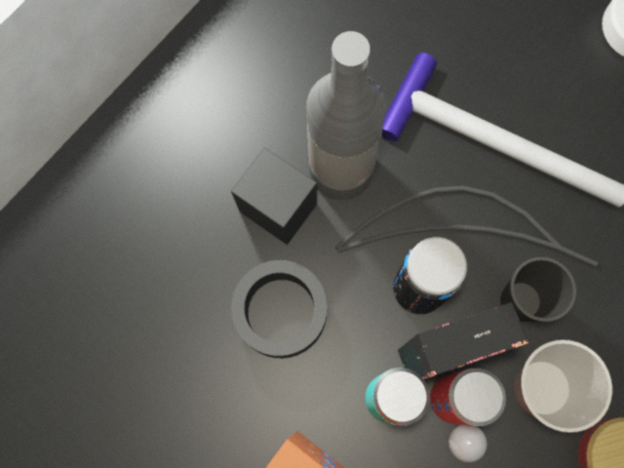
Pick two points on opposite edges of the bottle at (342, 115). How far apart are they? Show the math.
Real span ≈ 7.2 cm
Opposite edges: (307, 115), (384, 115)
Span in pixels = 384 - 307 = 77 px
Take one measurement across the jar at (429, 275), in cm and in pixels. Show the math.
Real span ≈ 5.8 cm
Opposite edges: (407, 254), (450, 296)
Span in pixels = √((450 - 407)² + (296 - 254)²) = 60 px
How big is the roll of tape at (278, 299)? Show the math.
Real span ≈ 10.5 cm
Opposite edges: (278, 260), (278, 358)
Span in pixels = 358 - 260 = 98 px
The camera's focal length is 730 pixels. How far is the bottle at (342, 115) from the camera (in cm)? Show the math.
Distance from the camera = focal length · real span / span in pixels = 730 · 7.2 / 77 = 68.3 cm
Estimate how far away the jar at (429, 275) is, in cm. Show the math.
Distance from the camera = focal length · real span / span in pixels = 730 · 5.8 / 60 = 70.6 cm
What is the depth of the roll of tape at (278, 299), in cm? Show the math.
Distance from the camera = focal length · real span / span in pixels = 730 · 10.5 / 98 = 78.2 cm
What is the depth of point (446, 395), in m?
0.70
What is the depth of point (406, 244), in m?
0.85
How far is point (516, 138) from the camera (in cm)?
85.4
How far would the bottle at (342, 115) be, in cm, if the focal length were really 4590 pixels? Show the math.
Distance from the camera = focal length · real span / span in pixels = 4590 · 7.2 / 77 = 429.2 cm
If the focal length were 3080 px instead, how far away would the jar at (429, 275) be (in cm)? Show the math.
Distance from the camera = focal length · real span / span in pixels = 3080 · 5.8 / 60 = 297.7 cm
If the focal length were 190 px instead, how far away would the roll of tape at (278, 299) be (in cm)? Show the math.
Distance from the camera = focal length · real span / span in pixels = 190 · 10.5 / 98 = 20.4 cm
